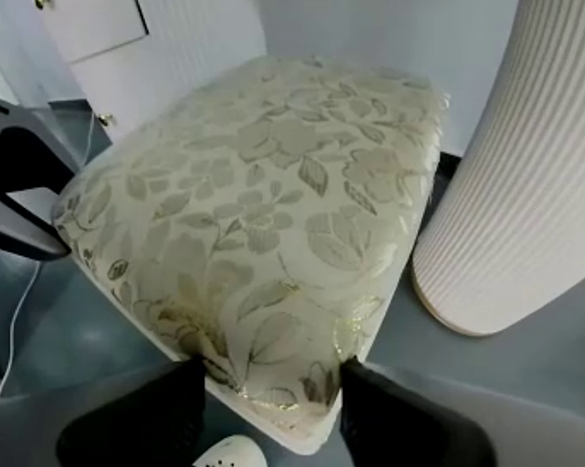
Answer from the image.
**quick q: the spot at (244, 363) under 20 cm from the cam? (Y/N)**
Y.

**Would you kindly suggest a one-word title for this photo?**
Upholstery

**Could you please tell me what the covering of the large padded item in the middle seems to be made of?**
Woven fabric

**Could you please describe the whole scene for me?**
A pale padded seat or cushion with a shiny leaf and flower pattern fills the middle of the view, with two dark gripper fingers at its near corner. A white ribbed column stands to the right, and white furniture with brass-coloured knobs is at the upper left. The floor is a smooth grey-green, and part of a white shoe with small holes shows at the bottom.

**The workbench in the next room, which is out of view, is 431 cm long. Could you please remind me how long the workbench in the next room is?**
431 cm

